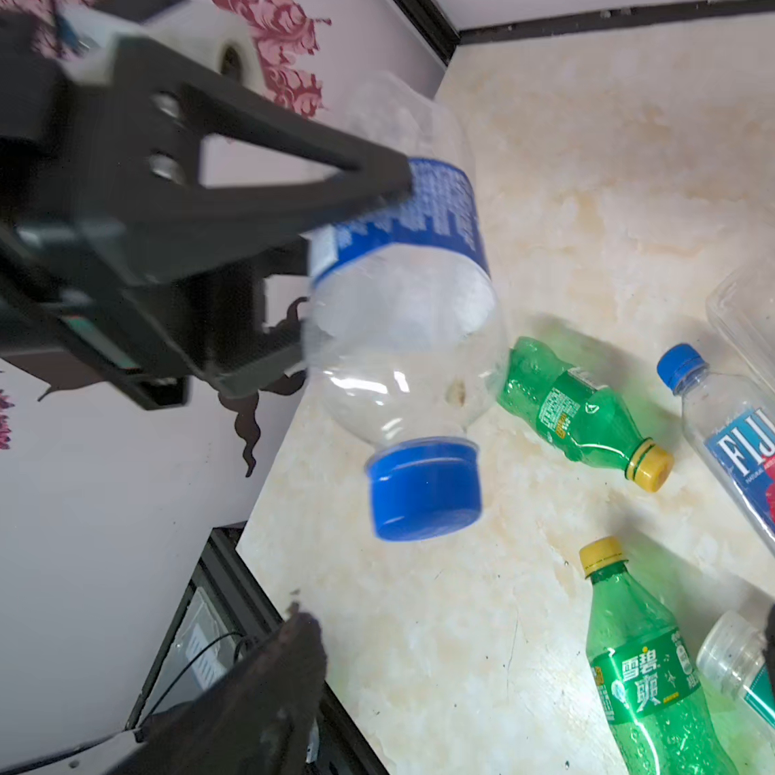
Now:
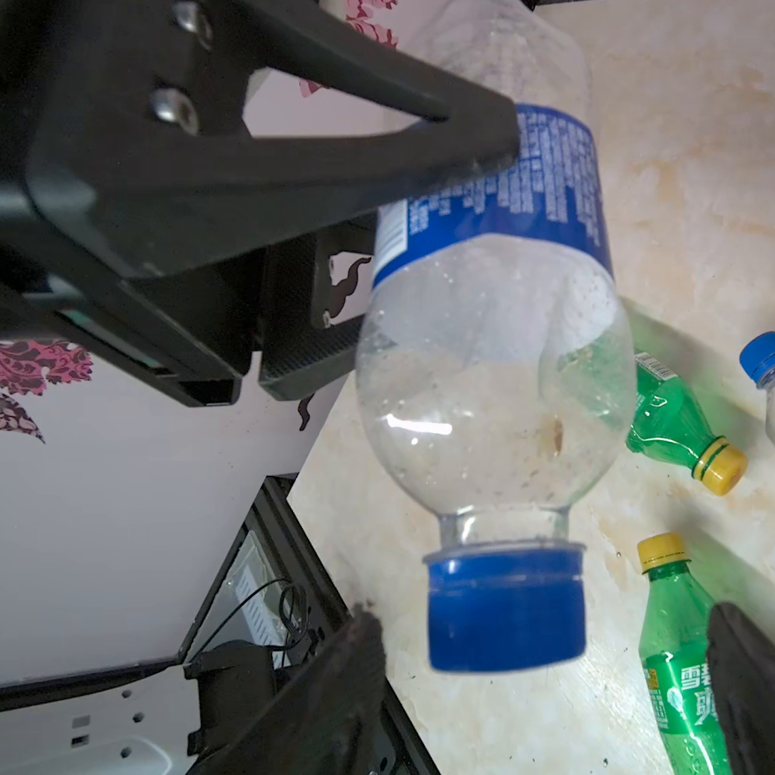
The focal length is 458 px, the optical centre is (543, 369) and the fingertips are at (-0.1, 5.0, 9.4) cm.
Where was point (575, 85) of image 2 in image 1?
[451, 142]
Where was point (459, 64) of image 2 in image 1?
[364, 131]
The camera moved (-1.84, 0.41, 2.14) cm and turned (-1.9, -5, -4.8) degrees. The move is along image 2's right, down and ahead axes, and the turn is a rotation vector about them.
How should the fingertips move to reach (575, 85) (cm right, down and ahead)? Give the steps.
Match in image 1: (451, 142)
Lens distortion: small
Without the rotation = (451, 142) rotated by (1.9, 5, 4.8) degrees = (511, 120)
Shift in x = 511 - 575 = -64 px
Pixels from centre = 511 - 543 = -32 px
Depth = (focal length * move right - pixels from centre * move ahead) / shift = (458 * (-1.84) - (-32) * 2.14) / (-64) = (-842.72 - (-68.48)) / (-64) = -774.24 / (-64) = 12.1 cm
Right of the camera: about 0.9 cm
Down from the camera: about -7.0 cm
Offset = (right, down, depth) - fingertips = (0.9, -7.0, 12.1) - (-0.1, 5.0, 9.4) = (1.0, -12.0, 2.7) cm
Between the fingers? no
